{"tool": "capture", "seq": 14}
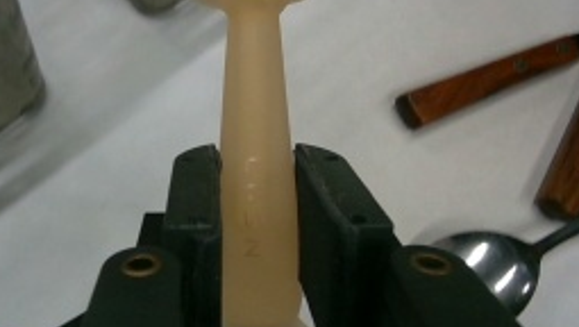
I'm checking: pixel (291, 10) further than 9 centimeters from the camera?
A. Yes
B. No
A.

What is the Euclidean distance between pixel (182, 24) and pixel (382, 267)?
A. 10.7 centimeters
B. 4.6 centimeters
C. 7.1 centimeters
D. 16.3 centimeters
D.

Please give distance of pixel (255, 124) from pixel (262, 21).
1.8 centimeters.

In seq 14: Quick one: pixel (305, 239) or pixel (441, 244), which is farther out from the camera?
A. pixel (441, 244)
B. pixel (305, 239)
A.

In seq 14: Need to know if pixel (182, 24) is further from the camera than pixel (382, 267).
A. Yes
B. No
A.

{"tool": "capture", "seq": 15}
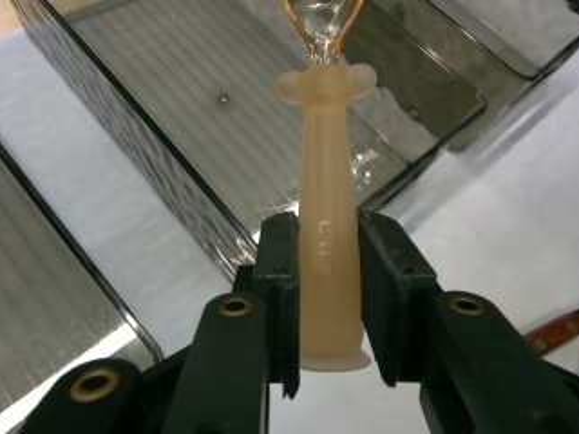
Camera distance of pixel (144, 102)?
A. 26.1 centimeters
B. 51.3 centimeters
A.

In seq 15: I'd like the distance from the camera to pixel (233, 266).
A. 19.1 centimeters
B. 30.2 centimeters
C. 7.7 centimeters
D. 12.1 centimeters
A.

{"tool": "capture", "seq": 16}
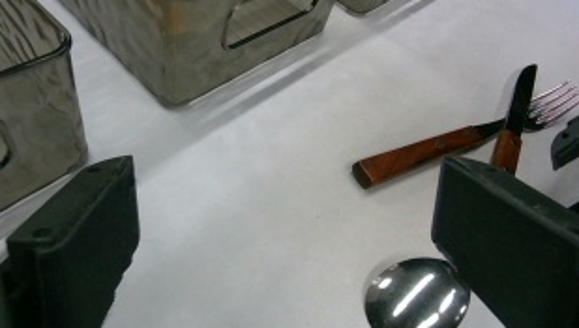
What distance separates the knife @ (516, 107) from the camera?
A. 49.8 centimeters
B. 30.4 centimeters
B.

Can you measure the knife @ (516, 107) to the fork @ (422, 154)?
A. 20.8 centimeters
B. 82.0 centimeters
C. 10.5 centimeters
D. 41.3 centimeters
C.

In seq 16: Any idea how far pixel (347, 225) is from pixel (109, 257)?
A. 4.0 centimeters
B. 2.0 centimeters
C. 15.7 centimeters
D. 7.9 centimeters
C.

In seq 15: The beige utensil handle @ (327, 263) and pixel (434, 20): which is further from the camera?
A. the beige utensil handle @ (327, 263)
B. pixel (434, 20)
B.

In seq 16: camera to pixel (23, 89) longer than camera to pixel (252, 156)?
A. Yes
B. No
B.

